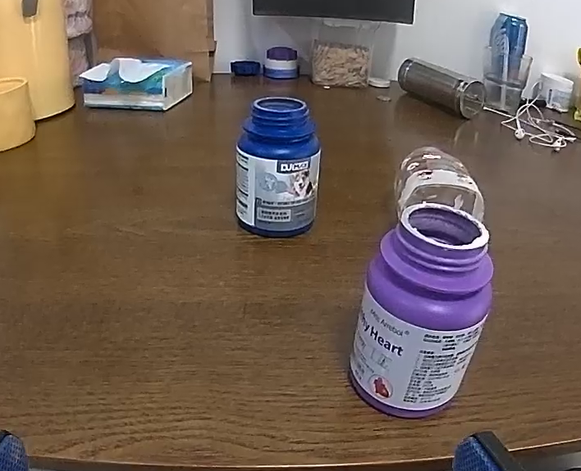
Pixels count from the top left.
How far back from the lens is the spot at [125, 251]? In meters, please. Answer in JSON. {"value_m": 0.348}
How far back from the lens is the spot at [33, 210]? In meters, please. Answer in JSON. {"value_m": 0.400}
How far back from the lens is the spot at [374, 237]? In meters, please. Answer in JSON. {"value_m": 0.388}
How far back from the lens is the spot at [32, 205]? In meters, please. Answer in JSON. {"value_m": 0.406}
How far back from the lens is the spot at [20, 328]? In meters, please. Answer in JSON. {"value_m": 0.269}
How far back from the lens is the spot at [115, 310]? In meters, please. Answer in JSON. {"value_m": 0.290}
